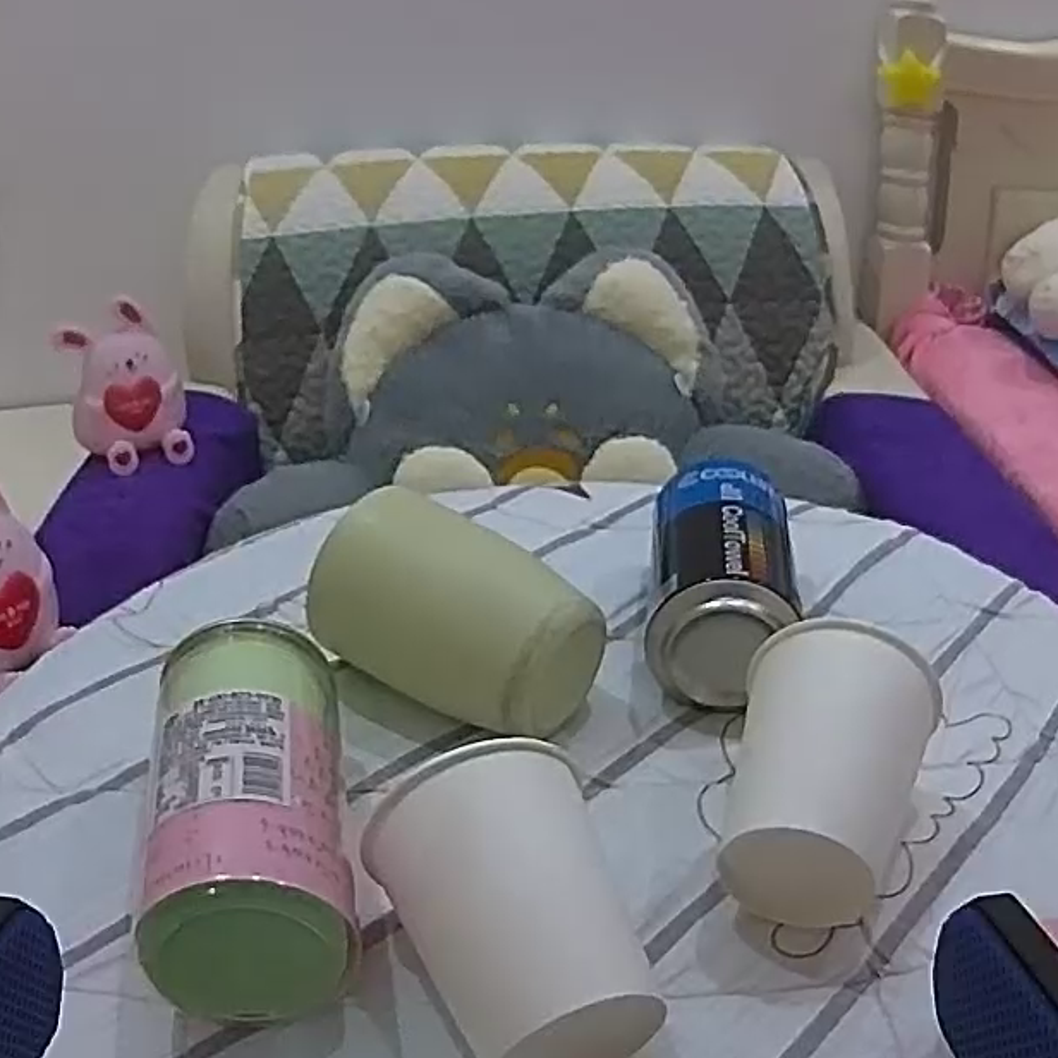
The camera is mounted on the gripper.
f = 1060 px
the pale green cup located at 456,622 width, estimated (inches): 2.8
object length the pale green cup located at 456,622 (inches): 4.6
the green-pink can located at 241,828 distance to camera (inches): 11.1
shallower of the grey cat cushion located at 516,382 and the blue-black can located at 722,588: blue-black can
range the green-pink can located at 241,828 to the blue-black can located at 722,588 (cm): 20.0
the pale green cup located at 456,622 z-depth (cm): 38.8
